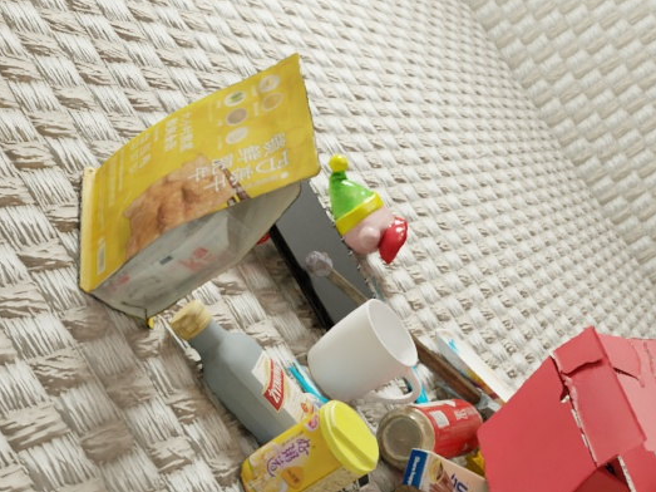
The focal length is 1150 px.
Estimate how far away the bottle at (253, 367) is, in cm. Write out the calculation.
Endpoints: (177, 310), (293, 426)
True size ≈ 14.4 cm
Apparent size = √((293 - 177)² + (426 - 310)²) = 164 px
Depth = focal length × true size / apparent size = 1150 × 14.4 / 164 = 101.0 cm
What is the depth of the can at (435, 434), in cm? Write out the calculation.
Endpoints: (378, 443), (483, 419)
True size ≈ 11.8 cm
Apparent size = √((483 - 378)² + (443 - 419)²) = 108 px
Depth = focal length × true size / apparent size = 1150 × 11.8 / 108 = 125.6 cm
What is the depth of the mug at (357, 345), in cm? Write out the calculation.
Endpoints: (307, 358), (418, 358)
True size ≈ 11.6 cm
Apparent size = 418 - 307 = 111 px
Depth = focal length × true size / apparent size = 1150 × 11.6 / 111 = 120.2 cm
